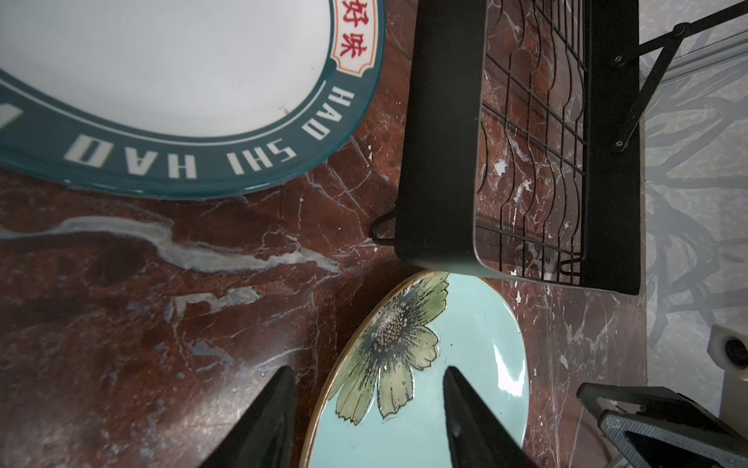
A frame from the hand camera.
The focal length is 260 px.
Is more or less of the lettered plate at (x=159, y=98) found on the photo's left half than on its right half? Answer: More.
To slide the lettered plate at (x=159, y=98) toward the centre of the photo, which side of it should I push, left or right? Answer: Left.
